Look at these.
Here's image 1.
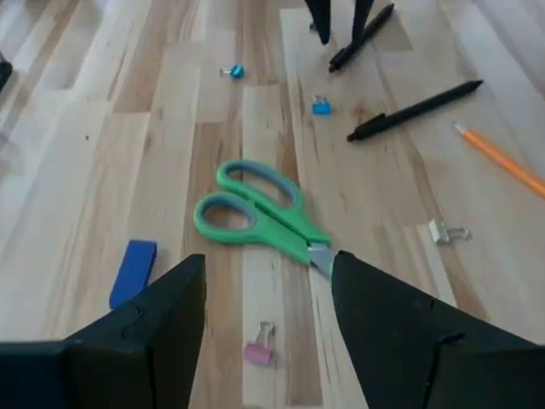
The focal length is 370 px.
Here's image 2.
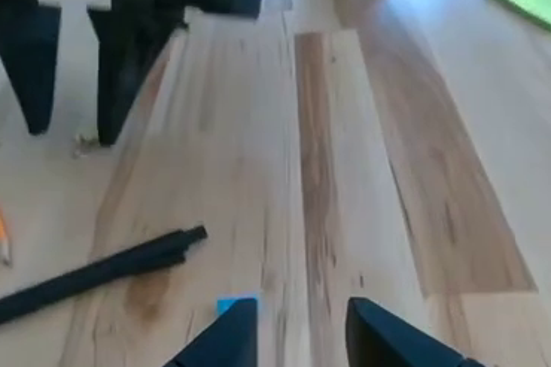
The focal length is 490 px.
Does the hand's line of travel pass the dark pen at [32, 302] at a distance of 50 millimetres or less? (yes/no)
no
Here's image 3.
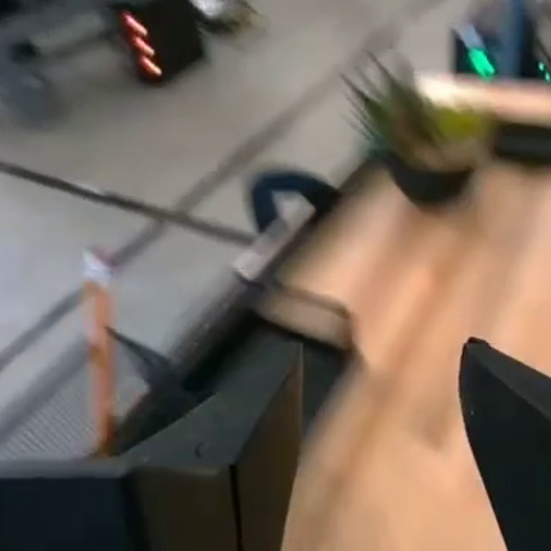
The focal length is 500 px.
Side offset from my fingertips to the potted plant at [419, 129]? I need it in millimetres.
58 millimetres right
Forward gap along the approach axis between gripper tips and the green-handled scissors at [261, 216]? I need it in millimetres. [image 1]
about 149 millimetres
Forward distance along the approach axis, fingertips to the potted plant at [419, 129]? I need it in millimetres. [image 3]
about 373 millimetres
